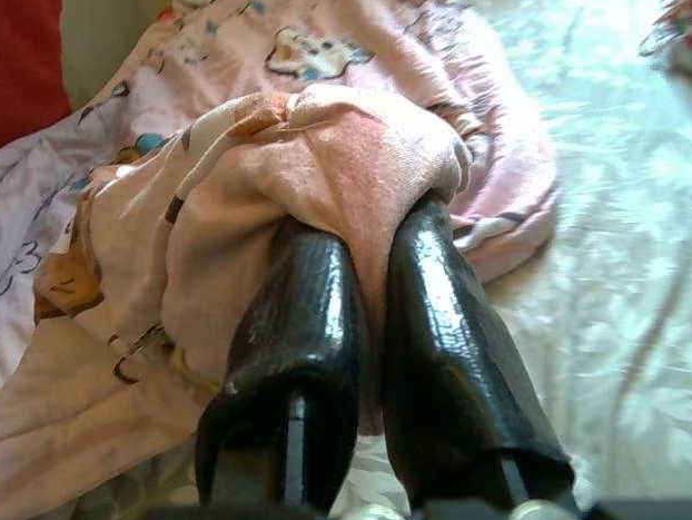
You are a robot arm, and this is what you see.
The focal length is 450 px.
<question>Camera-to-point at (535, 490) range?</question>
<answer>6.6 centimeters</answer>
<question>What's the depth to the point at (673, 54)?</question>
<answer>74.8 centimeters</answer>
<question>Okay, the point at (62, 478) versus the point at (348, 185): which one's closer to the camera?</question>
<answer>the point at (348, 185)</answer>
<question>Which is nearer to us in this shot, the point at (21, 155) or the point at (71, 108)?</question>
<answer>the point at (21, 155)</answer>
